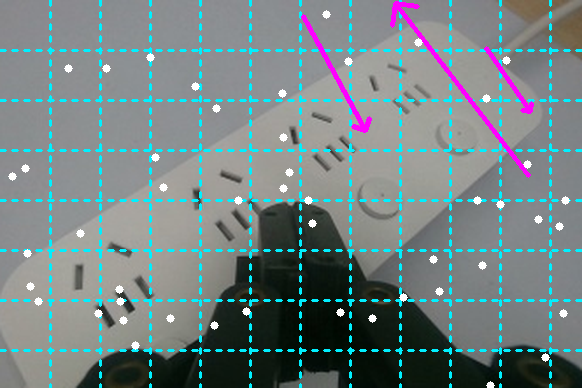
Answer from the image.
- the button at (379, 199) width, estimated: 1.5 cm
